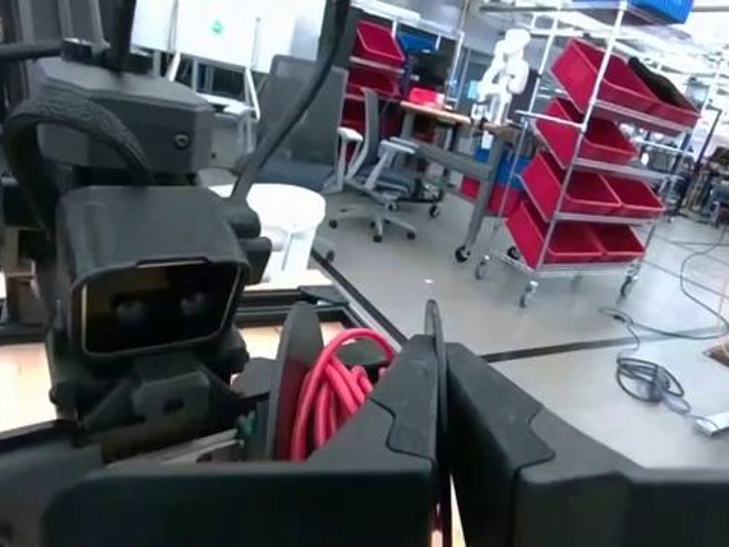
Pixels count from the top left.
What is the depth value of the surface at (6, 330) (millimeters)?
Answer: That's 530 millimeters.
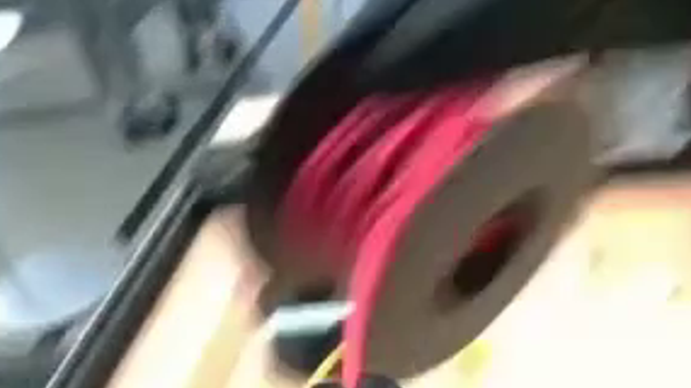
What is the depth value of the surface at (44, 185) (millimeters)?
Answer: That's 2448 millimeters.
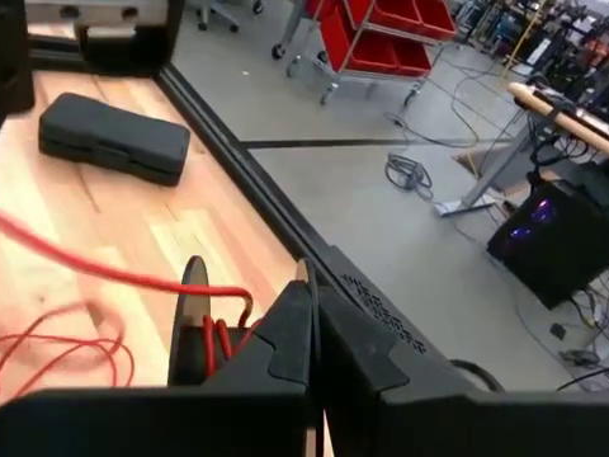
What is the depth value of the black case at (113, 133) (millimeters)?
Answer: That's 444 millimeters.
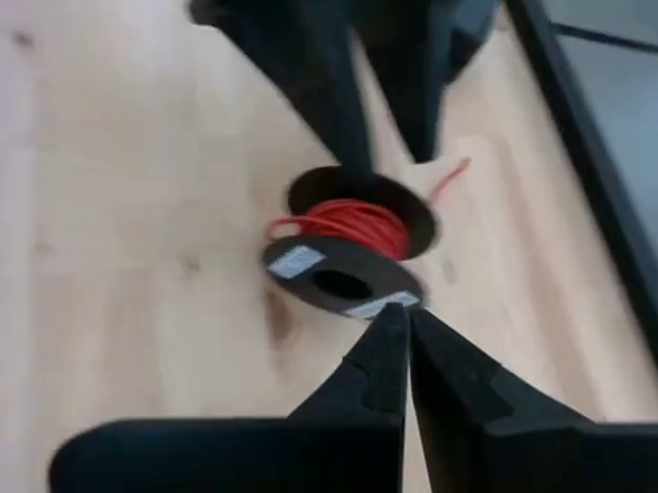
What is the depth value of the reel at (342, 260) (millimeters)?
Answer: That's 159 millimeters.
